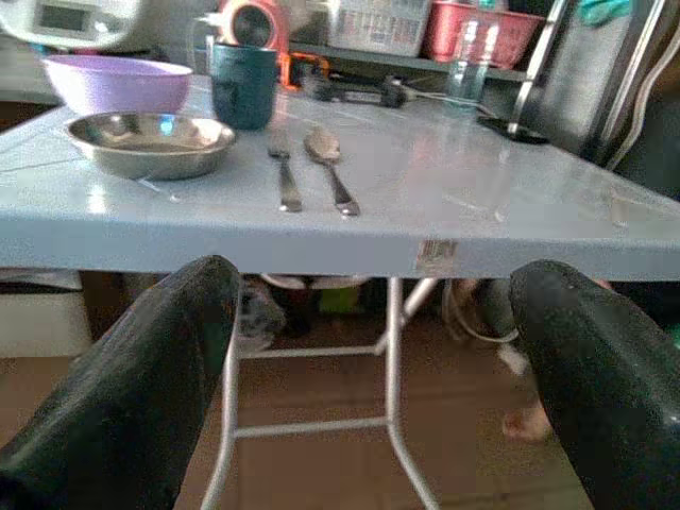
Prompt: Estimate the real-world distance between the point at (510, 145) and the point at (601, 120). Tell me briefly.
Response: 396 millimetres or so.

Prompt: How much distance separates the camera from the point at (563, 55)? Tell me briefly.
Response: Depth: 982 millimetres.

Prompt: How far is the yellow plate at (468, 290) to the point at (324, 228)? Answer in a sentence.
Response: I don't see the yellow plate anywhere in the frame.

